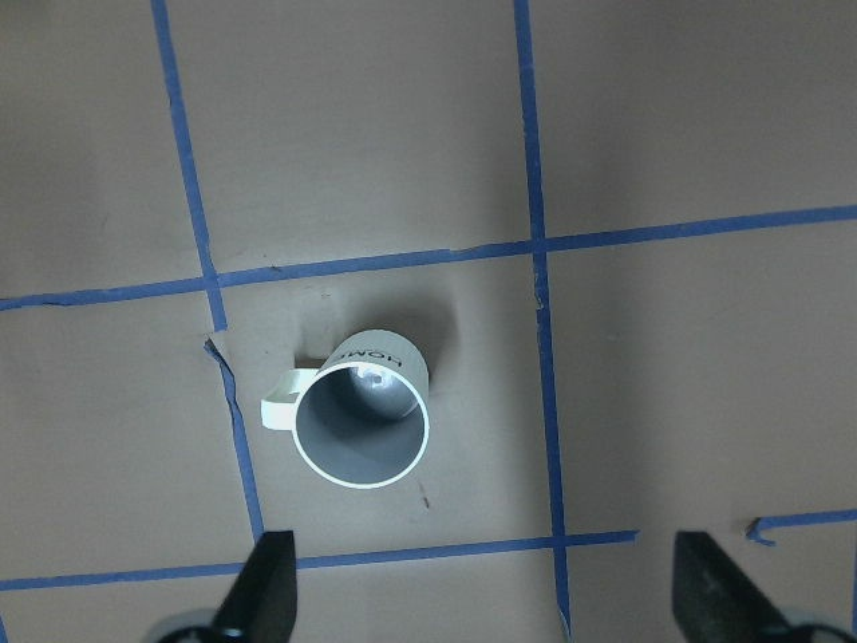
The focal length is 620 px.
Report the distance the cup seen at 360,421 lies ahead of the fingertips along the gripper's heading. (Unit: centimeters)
30.2 centimeters

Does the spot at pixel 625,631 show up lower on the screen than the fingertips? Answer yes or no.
yes

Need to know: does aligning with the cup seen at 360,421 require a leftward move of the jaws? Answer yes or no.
yes

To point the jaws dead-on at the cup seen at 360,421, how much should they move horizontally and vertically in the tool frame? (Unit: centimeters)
6.6 centimeters left, 4.8 centimeters down

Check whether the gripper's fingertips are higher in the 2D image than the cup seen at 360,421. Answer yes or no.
no

